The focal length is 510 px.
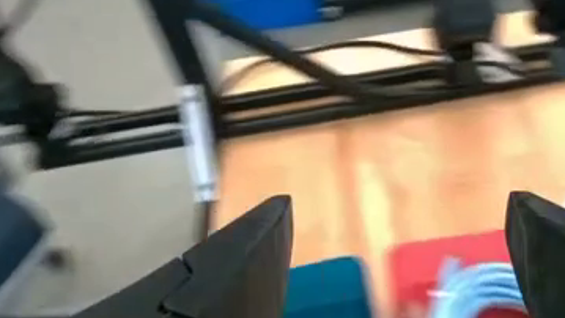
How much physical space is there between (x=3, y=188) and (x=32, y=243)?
0.620ft

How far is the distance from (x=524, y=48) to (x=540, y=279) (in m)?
0.734

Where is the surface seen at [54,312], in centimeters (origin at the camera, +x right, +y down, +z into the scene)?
(-68.4, 46.3, 167.5)

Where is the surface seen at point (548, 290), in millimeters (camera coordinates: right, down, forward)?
(45, 23, 83)

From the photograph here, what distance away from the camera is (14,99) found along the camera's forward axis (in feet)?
2.315

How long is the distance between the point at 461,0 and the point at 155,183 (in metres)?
1.553

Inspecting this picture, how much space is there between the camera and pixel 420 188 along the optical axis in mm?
623

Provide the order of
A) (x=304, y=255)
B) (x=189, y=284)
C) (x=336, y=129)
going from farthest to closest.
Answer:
(x=336, y=129)
(x=304, y=255)
(x=189, y=284)

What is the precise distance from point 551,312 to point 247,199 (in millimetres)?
605

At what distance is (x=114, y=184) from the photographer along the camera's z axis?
2000mm

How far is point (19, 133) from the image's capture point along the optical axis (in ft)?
2.504

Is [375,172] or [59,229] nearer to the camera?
[375,172]

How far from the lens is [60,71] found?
2.622 metres

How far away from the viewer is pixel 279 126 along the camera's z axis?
75.1 cm

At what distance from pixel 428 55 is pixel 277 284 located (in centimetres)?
73.7

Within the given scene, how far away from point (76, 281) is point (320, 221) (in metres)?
1.344

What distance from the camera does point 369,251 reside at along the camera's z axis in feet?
1.916

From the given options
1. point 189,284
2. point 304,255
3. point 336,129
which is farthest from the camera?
point 336,129

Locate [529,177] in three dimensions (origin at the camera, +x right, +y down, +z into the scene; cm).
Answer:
(30.3, 2.3, 59.4)

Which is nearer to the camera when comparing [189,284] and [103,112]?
[189,284]

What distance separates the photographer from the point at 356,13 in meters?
2.372

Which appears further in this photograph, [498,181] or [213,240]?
[498,181]

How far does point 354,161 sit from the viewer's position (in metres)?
0.679
